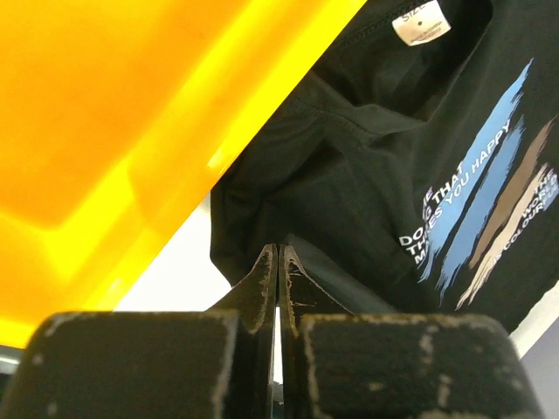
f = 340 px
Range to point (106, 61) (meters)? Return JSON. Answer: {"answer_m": 0.143}
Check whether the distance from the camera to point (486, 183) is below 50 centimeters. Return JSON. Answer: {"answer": true}
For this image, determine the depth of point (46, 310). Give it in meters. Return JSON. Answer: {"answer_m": 0.129}
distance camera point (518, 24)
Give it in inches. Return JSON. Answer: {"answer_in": 10.2}
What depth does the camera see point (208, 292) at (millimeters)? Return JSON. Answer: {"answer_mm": 230}
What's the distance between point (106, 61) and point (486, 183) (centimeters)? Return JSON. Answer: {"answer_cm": 34.3}
